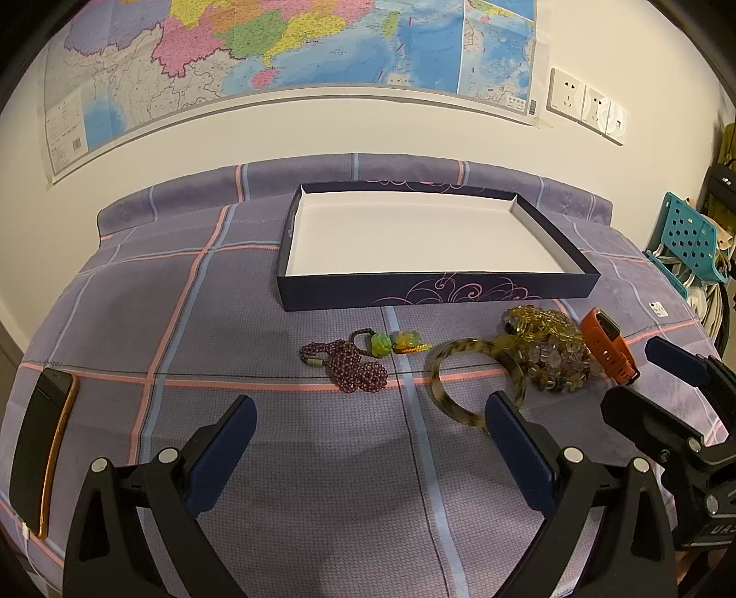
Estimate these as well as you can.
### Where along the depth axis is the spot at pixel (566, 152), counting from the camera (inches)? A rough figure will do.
About 15 inches

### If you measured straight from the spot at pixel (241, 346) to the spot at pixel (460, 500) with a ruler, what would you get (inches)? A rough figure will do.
About 6 inches

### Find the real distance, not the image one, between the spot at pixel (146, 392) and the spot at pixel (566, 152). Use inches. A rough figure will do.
About 27 inches

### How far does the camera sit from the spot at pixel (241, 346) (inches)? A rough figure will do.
About 7 inches

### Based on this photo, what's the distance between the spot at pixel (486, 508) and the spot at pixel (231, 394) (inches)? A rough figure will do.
About 6 inches

